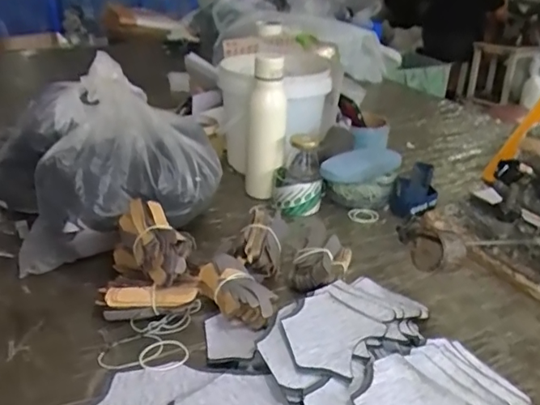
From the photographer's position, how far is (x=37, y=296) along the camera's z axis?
62.2 centimetres

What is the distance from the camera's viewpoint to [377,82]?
64.98 inches

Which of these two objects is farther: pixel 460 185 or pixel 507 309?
pixel 460 185

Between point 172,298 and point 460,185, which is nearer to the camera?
point 172,298

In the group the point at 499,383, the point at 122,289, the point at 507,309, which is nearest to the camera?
the point at 499,383

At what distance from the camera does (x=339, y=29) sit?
142.5 cm

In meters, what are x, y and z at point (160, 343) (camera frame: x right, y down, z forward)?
(-0.119, 0.154, 0.559)

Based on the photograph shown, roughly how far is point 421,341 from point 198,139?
463 millimetres

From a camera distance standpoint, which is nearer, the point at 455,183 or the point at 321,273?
the point at 321,273

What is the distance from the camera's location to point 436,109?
137.2 cm

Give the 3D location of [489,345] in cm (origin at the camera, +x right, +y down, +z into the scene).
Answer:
(25.1, 16.4, 58.5)

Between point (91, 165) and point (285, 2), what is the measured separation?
6.345 ft

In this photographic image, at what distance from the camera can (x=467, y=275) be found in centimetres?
70.3

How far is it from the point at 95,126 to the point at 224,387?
398 millimetres

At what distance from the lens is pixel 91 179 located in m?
0.65

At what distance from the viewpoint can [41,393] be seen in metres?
0.49

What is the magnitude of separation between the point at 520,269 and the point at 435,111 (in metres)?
0.74

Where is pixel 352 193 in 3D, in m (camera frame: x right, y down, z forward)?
(0.139, -0.014, 0.861)

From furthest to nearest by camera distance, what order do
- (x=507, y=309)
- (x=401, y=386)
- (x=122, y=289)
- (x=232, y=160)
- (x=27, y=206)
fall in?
(x=232, y=160) → (x=27, y=206) → (x=507, y=309) → (x=122, y=289) → (x=401, y=386)

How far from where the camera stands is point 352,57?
151.6 cm

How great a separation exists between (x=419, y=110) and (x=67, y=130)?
98.8cm

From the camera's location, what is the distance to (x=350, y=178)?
80.9cm

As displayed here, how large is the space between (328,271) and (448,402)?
0.803 ft
